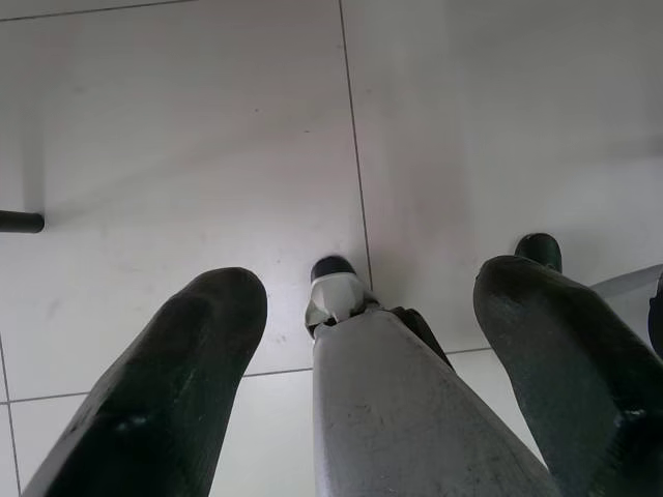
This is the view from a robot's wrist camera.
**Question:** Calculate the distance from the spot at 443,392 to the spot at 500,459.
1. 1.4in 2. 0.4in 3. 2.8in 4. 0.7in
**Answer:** 1

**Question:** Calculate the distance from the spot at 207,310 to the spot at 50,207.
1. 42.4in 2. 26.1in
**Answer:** 2

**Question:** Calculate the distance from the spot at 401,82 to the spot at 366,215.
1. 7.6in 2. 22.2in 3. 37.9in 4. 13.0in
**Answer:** 1

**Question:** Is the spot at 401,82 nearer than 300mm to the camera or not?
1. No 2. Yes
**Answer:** 1

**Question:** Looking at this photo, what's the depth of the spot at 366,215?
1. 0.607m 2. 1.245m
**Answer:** 1

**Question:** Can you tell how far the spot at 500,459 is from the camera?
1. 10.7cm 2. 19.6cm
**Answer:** 1

